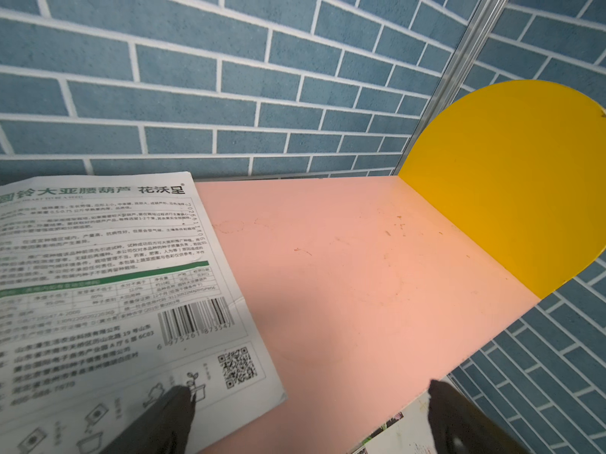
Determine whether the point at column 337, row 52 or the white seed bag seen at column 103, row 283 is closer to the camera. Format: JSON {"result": "white seed bag seen at column 103, row 283"}
